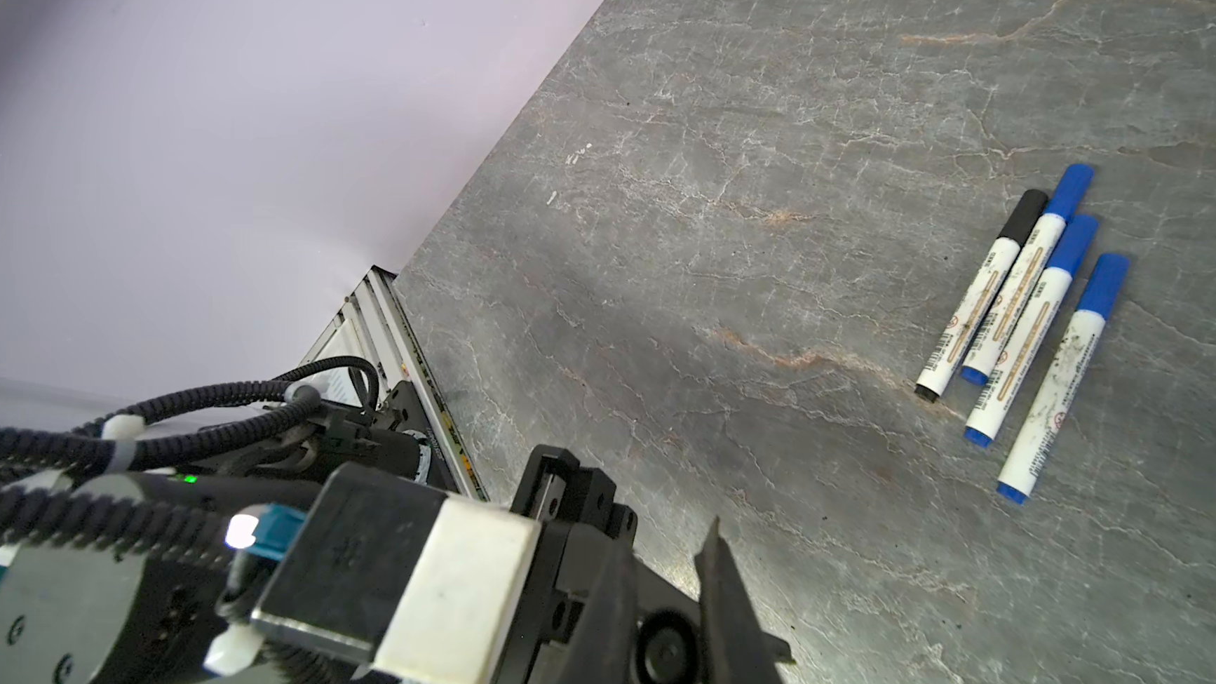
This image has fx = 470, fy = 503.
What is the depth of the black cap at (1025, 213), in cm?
27.3
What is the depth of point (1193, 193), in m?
0.258
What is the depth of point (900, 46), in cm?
38.0
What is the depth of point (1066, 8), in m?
0.326
